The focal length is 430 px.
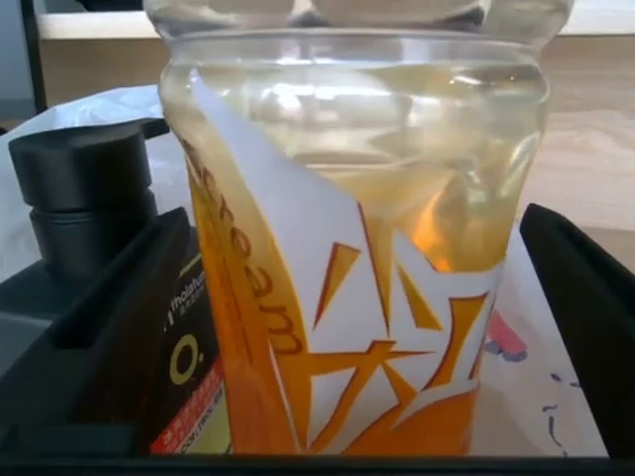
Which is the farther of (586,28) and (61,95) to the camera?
(61,95)

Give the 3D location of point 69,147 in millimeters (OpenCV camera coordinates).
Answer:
(-58, -21, 101)

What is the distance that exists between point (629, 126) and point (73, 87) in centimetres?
49.8

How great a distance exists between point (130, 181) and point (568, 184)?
0.364 meters

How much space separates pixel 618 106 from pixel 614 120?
0.011 m

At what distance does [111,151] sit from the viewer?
0.104 metres

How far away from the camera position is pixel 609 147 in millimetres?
339

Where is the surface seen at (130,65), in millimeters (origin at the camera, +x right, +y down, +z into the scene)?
(-174, -161, 400)

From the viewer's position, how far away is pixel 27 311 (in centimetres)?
9.6

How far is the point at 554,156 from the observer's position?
354mm

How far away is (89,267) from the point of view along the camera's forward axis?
107mm

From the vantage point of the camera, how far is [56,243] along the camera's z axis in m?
0.105

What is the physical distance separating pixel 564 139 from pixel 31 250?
374mm

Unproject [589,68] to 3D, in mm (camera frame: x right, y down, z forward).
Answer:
(207, -129, 318)

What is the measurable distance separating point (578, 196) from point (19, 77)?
1.508ft

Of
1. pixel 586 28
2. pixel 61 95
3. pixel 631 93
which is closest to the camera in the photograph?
pixel 586 28

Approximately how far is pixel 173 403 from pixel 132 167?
68 millimetres

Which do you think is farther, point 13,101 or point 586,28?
point 13,101

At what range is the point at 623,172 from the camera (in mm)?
343

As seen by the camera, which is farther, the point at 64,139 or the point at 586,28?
the point at 586,28

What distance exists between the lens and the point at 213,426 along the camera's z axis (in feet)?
0.480

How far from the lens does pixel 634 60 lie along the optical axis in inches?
12.13

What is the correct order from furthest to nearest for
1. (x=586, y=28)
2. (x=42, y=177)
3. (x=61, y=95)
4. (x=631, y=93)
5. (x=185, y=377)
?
(x=61, y=95), (x=631, y=93), (x=586, y=28), (x=185, y=377), (x=42, y=177)
